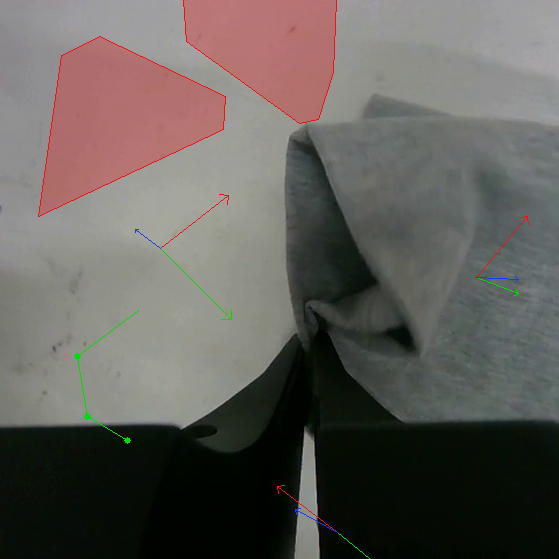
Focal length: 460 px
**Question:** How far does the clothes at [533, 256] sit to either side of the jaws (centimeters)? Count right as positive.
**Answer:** 10

